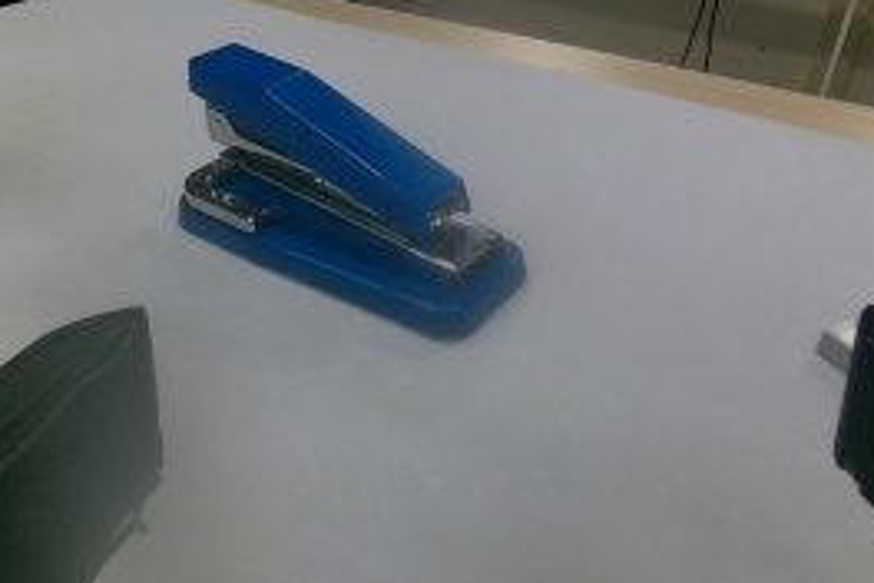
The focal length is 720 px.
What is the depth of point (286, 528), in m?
0.173
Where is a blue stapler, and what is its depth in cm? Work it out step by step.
Position in the image: (319, 197)
Edge pixels: (308, 281), (377, 119)
Size in pixels = √((377 − 308)² + (281 − 119)²) = 176 px
Physical size ≈ 5.9 cm
Depth = focal length × physical size / size in pixels = 720 × 5.9 / 176 = 24.1 cm
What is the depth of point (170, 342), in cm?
22.6
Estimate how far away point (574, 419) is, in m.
0.199
